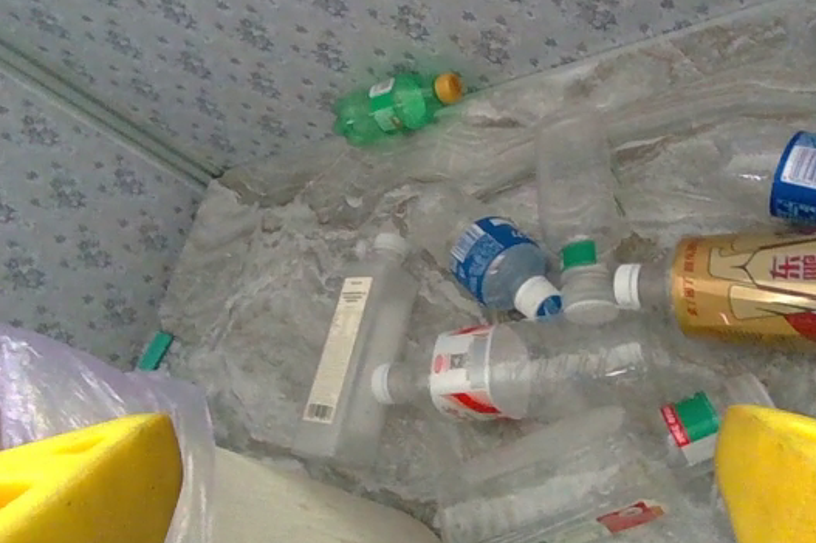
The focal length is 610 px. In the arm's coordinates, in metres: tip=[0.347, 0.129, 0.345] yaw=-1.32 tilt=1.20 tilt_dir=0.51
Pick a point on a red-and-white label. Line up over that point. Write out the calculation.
Red-and-white label: pixel (479, 373)
Going straight down, the gripper lands: below the image
Gap right in the image ≈ -0.146 m
Gap up in the image ≈ 0.143 m
Image right, in the arm's axes = (cos(yaw), sin(yaw)) = (cos(-1.32), sin(-1.32)) = (0.248, -0.969)
Image up, in the arm's axes = (-sin(yaw), cos(yaw)) = (0.969, 0.248)
Move = gap right × image right + gap up × image up = -0.146 × (0.248, -0.969) + 0.143 × (0.969, 0.248) = (0.102, 0.177) m
New position = tip + move = (0.347, 0.129) + (0.102, 0.177) = (0.449, 0.306) m
Length of the move = √(0.102² + 0.177²) = 0.204 m
Lined up before moving (within 0.02 m)? 0.204 ≥ 0.02, so no
